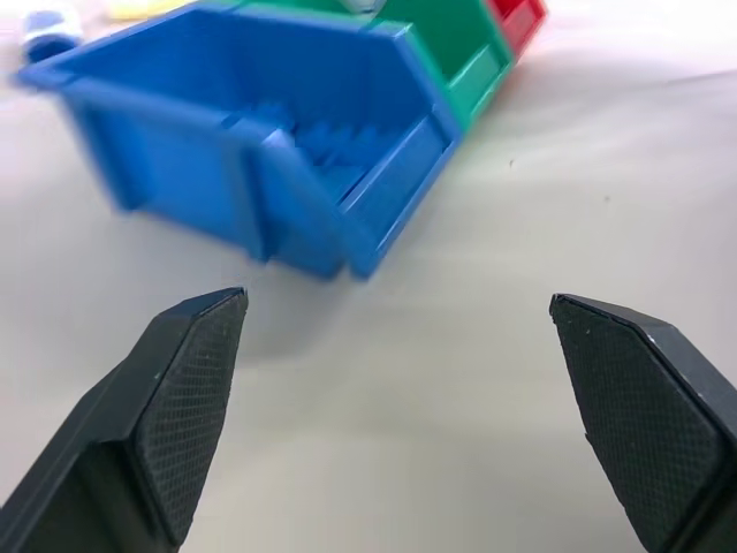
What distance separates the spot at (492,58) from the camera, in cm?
31.0

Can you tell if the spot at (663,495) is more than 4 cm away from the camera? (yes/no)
yes

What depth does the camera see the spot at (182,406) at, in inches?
2.7

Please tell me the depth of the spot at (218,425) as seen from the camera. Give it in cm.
8.2

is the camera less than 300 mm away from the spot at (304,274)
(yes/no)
yes

